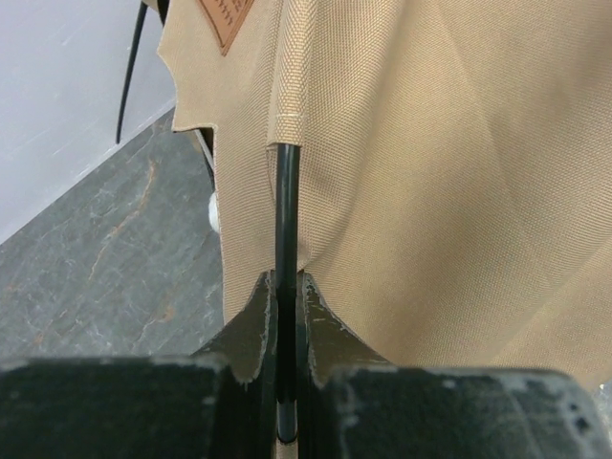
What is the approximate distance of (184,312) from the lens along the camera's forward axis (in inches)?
18.24

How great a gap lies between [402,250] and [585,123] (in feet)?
0.283

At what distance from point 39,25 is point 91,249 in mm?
268

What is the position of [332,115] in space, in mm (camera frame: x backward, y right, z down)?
(-128, 8, -35)

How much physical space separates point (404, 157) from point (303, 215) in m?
0.063

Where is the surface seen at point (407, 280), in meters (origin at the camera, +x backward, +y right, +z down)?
(-0.181, 0.044, 0.022)

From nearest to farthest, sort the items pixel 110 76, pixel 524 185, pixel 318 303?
pixel 318 303 → pixel 524 185 → pixel 110 76

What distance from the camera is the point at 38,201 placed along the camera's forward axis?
58.1 cm

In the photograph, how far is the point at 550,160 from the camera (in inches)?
6.72

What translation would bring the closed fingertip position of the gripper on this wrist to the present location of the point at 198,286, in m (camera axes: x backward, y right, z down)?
(-0.323, -0.118, 0.047)

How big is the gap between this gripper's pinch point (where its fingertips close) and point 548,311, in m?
0.119

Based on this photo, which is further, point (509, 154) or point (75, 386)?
point (509, 154)

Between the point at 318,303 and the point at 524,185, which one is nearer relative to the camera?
the point at 318,303

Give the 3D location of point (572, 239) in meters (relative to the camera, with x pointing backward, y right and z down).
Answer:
(-0.173, 0.110, 0.004)

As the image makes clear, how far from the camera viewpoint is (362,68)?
128 mm

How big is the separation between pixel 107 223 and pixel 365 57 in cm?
50.5

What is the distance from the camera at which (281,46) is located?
0.377 feet

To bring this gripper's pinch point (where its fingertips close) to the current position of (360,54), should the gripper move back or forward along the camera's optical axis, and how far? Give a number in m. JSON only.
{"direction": "back", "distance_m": 0.022}

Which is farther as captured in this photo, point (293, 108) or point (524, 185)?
point (524, 185)

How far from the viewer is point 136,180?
1.834ft

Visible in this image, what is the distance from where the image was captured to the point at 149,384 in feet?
0.105

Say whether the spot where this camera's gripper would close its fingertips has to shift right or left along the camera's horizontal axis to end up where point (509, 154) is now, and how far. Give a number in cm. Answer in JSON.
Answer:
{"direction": "right", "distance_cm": 9.1}

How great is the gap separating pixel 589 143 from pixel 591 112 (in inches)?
0.48

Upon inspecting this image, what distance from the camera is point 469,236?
181 mm

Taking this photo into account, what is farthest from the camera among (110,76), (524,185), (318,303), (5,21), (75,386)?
(110,76)

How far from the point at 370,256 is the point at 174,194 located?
415mm

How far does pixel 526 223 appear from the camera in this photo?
17.6 cm
